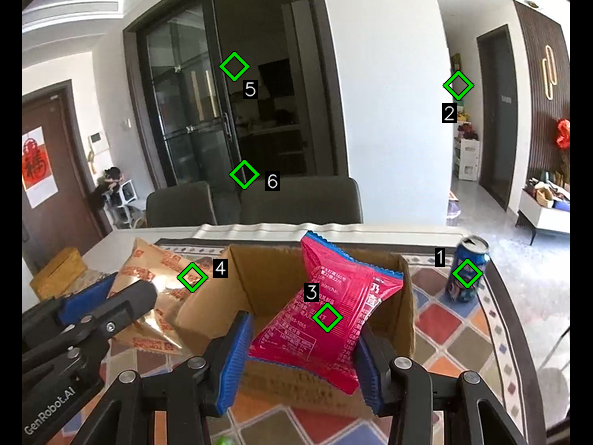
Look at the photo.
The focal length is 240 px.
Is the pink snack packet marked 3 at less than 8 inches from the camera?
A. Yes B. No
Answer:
A
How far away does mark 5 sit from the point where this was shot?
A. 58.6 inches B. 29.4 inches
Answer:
A
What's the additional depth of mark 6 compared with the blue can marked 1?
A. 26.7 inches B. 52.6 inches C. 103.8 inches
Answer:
B
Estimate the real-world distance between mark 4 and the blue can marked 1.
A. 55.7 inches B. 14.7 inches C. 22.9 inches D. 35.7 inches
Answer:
B
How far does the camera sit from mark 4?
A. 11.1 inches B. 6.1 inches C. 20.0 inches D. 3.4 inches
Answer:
B
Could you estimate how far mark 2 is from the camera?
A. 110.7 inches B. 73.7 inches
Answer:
A
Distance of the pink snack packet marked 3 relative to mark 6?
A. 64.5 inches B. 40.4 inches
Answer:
A
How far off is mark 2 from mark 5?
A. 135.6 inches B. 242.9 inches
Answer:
A
